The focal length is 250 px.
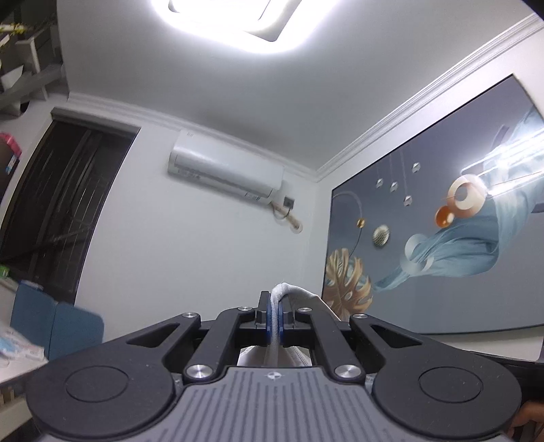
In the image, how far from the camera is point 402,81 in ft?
3.73

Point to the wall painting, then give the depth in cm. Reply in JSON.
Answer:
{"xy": [438, 245], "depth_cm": 90.3}

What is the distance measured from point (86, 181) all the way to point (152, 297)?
3.576 feet

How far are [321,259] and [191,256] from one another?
2.955ft

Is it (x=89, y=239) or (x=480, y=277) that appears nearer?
(x=480, y=277)

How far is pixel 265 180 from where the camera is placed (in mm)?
1803

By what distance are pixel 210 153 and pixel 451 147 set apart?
149.4 cm

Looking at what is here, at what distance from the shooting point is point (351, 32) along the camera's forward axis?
942mm

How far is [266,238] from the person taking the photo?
6.249 ft

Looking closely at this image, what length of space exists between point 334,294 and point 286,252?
0.57 meters

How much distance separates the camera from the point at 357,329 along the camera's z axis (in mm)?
85

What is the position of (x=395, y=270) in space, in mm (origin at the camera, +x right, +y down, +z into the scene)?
(570, 153, 1097)

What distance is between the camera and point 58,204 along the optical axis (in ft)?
4.65

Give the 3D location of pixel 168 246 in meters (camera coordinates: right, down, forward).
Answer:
(-0.717, 0.057, 1.609)

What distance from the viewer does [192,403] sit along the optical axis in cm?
5.0

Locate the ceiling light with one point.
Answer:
(224,20)

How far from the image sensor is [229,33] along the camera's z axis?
1.05 m

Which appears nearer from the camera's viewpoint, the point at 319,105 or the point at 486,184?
the point at 486,184

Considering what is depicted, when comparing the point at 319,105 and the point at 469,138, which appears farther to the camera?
the point at 319,105

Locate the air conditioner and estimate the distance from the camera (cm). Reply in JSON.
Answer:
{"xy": [225, 171], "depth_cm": 171.7}
